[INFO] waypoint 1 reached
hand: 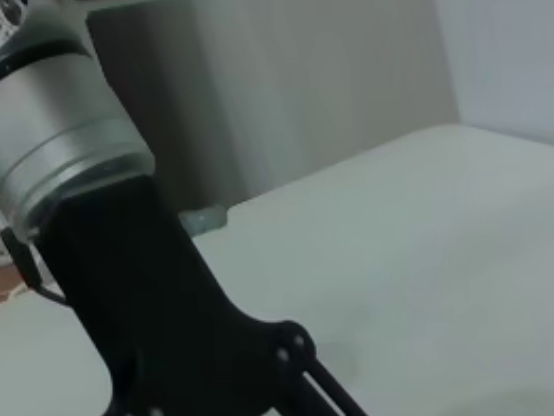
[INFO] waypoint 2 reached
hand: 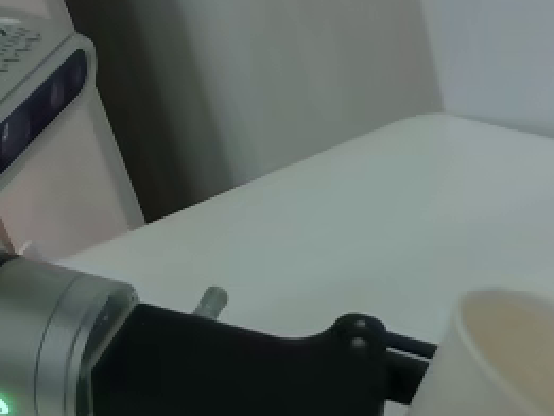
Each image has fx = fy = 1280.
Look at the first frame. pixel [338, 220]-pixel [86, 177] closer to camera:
pixel [86, 177]
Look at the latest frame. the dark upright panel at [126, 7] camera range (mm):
1879
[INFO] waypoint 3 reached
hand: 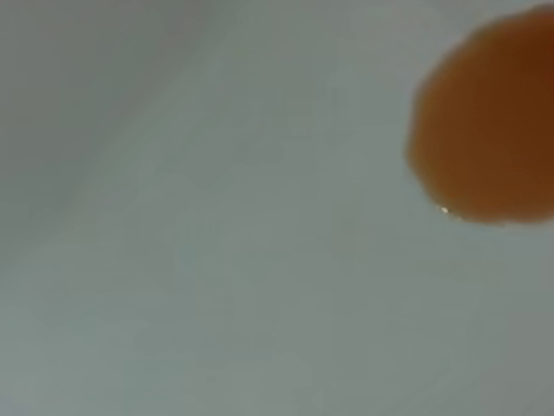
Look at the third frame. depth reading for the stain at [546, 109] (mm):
235
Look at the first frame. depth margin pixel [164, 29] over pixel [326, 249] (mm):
1060
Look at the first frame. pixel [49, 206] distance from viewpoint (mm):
399
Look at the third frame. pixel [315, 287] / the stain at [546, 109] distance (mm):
53
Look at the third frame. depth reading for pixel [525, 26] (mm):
241
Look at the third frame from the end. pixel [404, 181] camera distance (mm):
845
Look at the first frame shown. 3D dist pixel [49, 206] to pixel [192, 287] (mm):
51
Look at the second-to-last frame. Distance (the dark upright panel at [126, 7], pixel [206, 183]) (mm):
276
